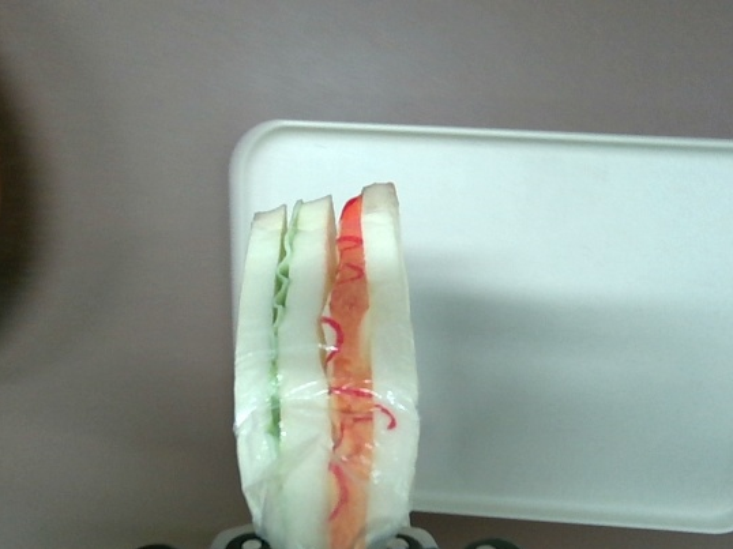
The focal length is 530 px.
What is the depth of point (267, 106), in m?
0.333
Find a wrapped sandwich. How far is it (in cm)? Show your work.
Location: (327, 410)
Endpoints: (234, 422), (418, 415)
Size in pixels = √((418 - 234)² + (422 - 415)²) = 184 px
Physical size ≈ 4.5 cm
Distance from the camera = focal length · physical size / size in pixels = 530 · 4.5 / 184 = 13.0 cm
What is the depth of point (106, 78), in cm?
33.3
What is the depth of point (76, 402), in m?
0.397
